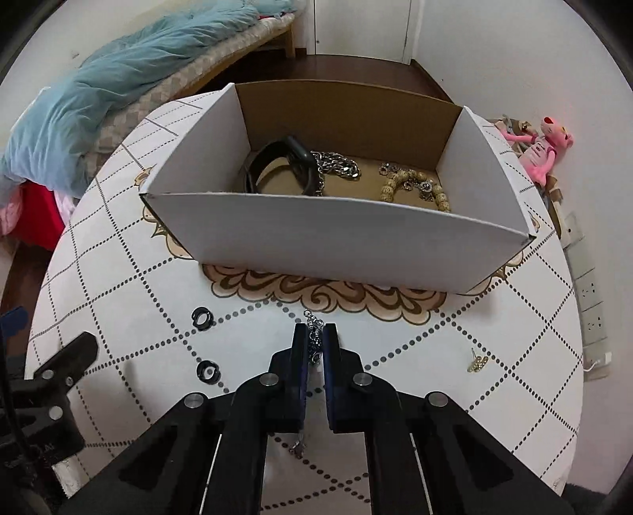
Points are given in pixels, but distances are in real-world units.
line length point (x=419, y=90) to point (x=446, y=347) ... 70.2 inches
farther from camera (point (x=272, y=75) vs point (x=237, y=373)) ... point (x=272, y=75)
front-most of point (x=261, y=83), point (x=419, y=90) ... point (x=261, y=83)
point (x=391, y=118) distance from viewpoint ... 5.9 inches
